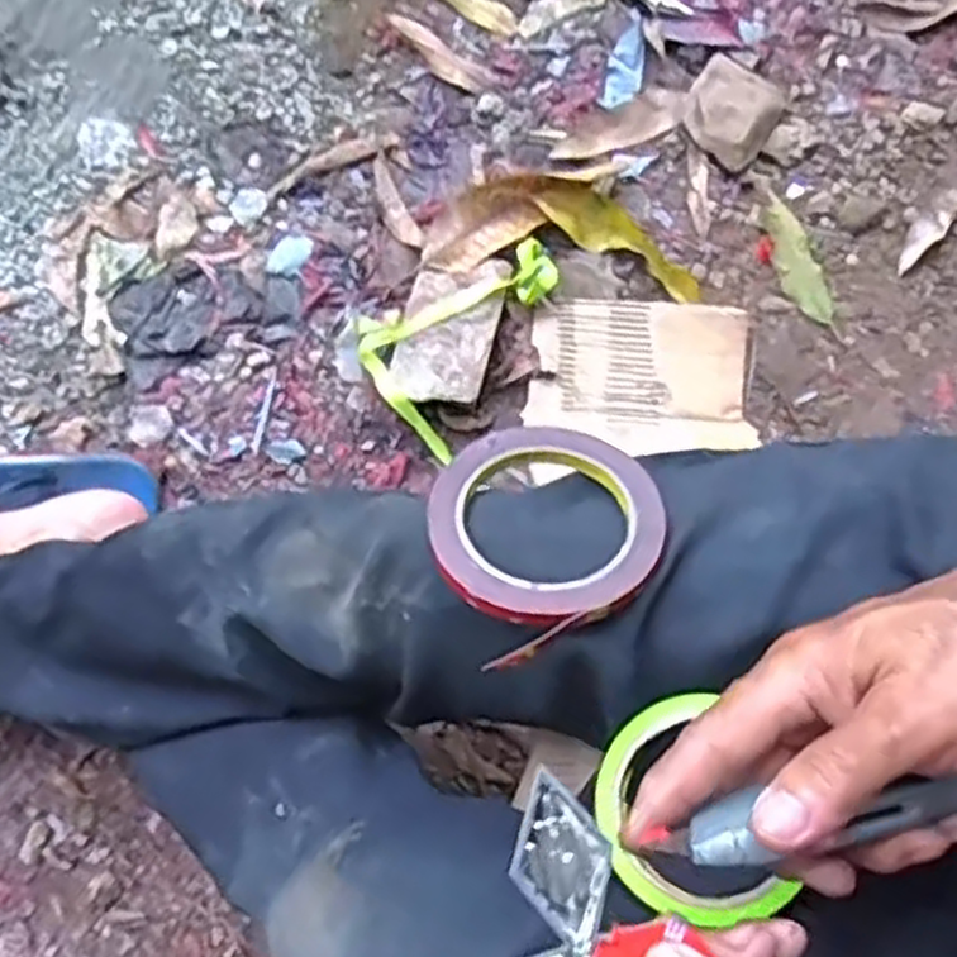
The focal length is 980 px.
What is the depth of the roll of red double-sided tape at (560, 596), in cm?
44.2
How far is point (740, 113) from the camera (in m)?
0.794
